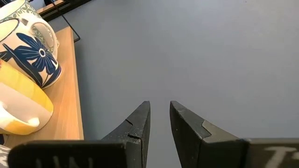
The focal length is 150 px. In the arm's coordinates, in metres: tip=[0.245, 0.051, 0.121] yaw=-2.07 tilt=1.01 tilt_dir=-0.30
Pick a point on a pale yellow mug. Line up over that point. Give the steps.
Pale yellow mug: at (19, 105)
Where the gripper would land: (186, 150)
Gap right in the picture ≈ -0.202 m
Gap up in the picture ≈ 0.046 m
Picture right, in the arm's axes = (cos(yaw), sin(yaw)) = (cos(-2.07), sin(-2.07)) = (-0.479, -0.878)
Picture up, in the arm's axes = (-sin(yaw), cos(yaw)) = (0.878, -0.479)
Move = gap right × picture right + gap up × picture up = -0.202 × (-0.479, -0.878) + 0.046 × (0.878, -0.479) = (0.137, 0.155) m
New position = tip + move = (0.245, 0.051) + (0.137, 0.155) = (0.382, 0.206) m
Distance to move = √(0.137² + 0.155²) = 0.207 m
Lined up before moving (within 0.02 m)? 0.207 ≥ 0.02, so no
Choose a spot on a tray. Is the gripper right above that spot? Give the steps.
Tray: at (70, 93)
Where the gripper would land: (186, 150)
Gap right in the picture ≈ -0.182 m
Gap up in the picture ≈ 0.094 m
Picture right, in the arm's axes = (cos(yaw), sin(yaw)) = (cos(-2.07), sin(-2.07)) = (-0.479, -0.878)
Picture up, in the arm's axes = (-sin(yaw), cos(yaw)) = (0.878, -0.479)
Move = gap right × picture right + gap up × picture up = -0.182 × (-0.479, -0.878) + 0.094 × (0.878, -0.479) = (0.170, 0.115) m
New position = tip + move = (0.245, 0.051) + (0.170, 0.115) = (0.415, 0.166) m
Distance to move = √(0.170² + 0.115²) = 0.205 m
Lined up (within 0.02 m)? 0.205 ≥ 0.02, so no
